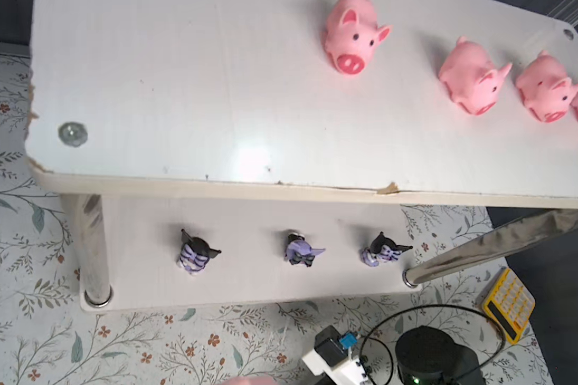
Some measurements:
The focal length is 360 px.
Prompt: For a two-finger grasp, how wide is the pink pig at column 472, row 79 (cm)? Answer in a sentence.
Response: The pink pig at column 472, row 79 is approximately 4.2 centimetres in width.

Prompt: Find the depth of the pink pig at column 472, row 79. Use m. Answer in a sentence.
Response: From the lens, the pink pig at column 472, row 79 is about 0.244 metres away.

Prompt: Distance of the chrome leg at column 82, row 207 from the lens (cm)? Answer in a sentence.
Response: The chrome leg at column 82, row 207 appears at a camera distance of 19.7 centimetres.

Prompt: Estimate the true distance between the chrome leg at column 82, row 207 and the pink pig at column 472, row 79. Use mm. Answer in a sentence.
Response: Measured point to point, the chrome leg at column 82, row 207 and the pink pig at column 472, row 79 are 266 millimetres apart.

